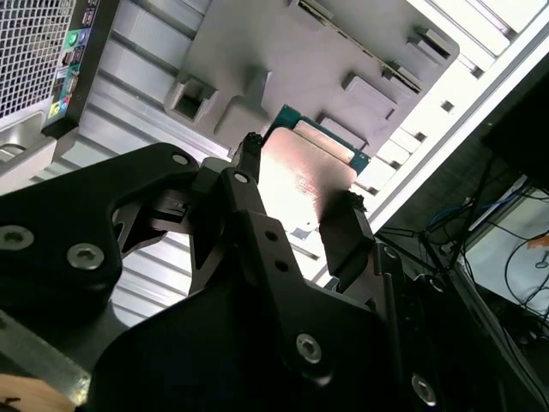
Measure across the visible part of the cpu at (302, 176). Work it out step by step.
Actual span: about 3.8 cm
Endpoints: (261, 148), (332, 197)
Span in the image = sqrt((332 - 261)^2 + (197 - 148)^2) = 86 px
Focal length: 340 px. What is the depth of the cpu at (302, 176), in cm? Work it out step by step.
Depth = focal length * actual span / span in the image = 340 * 3.8 / 86 = 15.0 cm
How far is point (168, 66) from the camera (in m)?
0.334
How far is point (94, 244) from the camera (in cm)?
6.7
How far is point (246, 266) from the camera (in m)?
0.079
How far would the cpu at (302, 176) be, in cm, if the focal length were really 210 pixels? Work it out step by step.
Depth = focal length * actual span / span in the image = 210 * 3.8 / 86 = 9.3 cm
